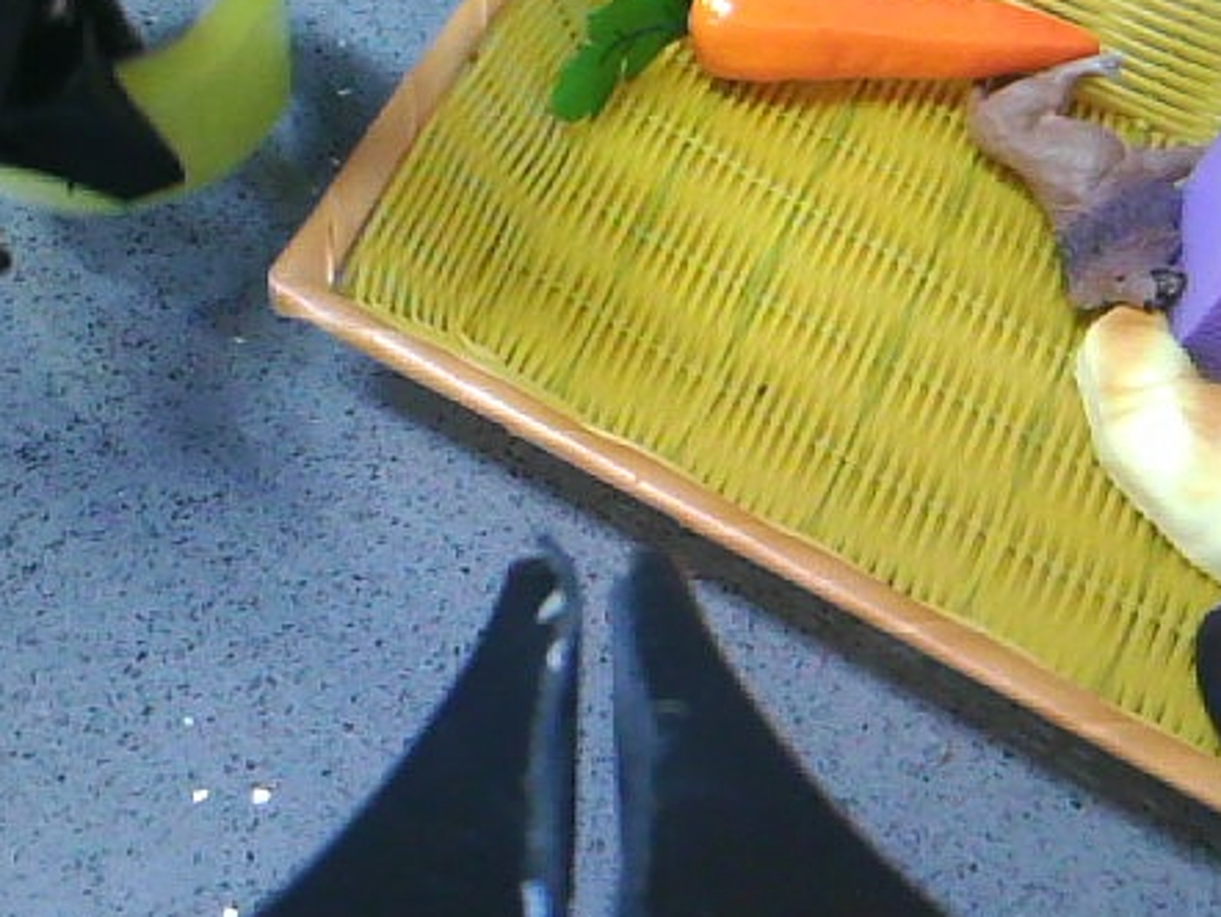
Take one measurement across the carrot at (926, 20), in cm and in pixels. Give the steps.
Physical size: about 12.8 cm
Opposite edges: (689, 20), (1062, 20)
Apparent size = 1062 - 689 = 373 px
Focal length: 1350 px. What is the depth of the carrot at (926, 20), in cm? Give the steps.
Distance from the camera = focal length * physical size / apparent size = 1350 * 12.8 / 373 = 46.3 cm
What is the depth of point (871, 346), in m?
0.43
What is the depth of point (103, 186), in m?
0.36
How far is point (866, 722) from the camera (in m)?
0.37
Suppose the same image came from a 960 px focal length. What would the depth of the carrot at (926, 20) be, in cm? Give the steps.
Distance from the camera = focal length * physical size / apparent size = 960 * 12.8 / 373 = 32.9 cm
